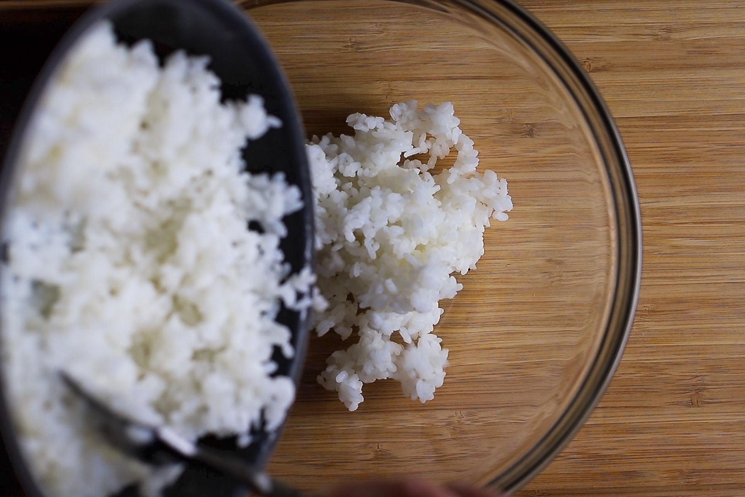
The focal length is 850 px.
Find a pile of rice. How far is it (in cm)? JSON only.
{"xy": [397, 241], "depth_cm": 31.6}
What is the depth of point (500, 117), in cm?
34.7
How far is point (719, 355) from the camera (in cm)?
35.1
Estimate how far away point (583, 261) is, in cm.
33.8
